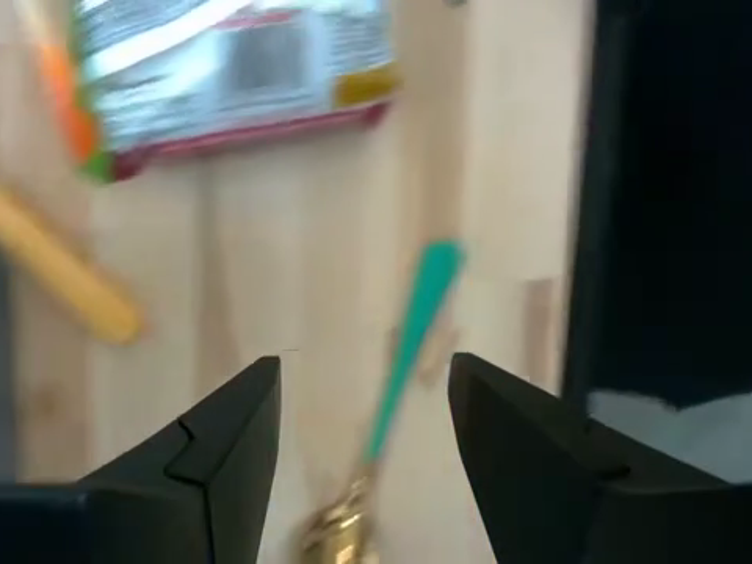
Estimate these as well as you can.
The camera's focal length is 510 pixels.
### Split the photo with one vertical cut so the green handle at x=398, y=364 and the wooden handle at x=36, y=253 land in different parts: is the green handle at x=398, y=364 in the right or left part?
right

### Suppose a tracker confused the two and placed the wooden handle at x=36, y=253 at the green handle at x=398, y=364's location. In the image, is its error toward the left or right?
right

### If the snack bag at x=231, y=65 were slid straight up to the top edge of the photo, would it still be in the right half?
no

